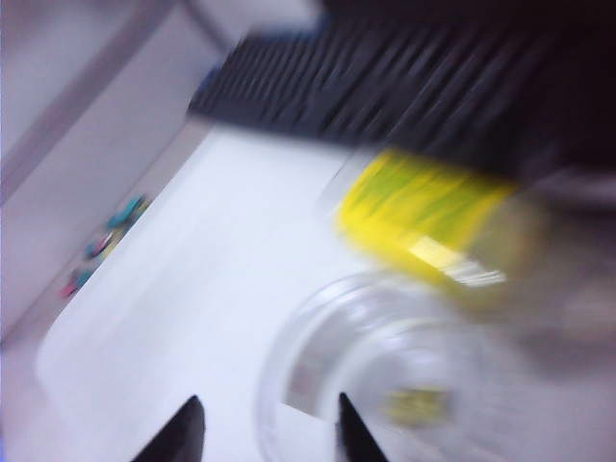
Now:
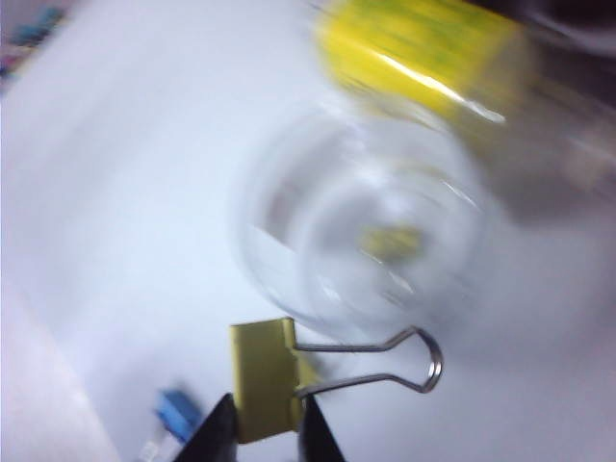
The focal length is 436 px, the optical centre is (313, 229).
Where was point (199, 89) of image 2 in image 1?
[242, 261]
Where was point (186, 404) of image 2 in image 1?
out of view
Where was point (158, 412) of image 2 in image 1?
out of view
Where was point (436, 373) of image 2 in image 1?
out of view
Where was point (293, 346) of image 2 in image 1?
out of view
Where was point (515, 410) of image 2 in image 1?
out of view
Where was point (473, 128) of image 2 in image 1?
[468, 293]
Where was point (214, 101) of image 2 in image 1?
[254, 272]
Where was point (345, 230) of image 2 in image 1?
[374, 394]
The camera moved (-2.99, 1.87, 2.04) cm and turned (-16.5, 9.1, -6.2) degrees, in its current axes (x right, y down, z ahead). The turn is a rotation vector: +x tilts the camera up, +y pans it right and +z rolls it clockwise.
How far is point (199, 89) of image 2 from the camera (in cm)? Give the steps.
In image 1: (242, 261)
Lens distortion: small
Without the rotation = (242, 261) rotated by (16.5, -9.1, 6.2) degrees = (169, 120)
Shift in y = 120 − 89 = 31 px
Pixels from centre = 120 − 229 = -109 px
Depth = (focal length × move down − pixels from centre × move ahead) / shift = (436 × 1.87 − (-109) × 2.04) / 31 = (815.32 − (-222.36)) / 31 = 1037.68 / 31 = 33.5 cm
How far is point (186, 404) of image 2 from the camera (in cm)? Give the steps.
In image 1: out of view, so can't triangulate
Estimated depth ≈ 23.4 cm
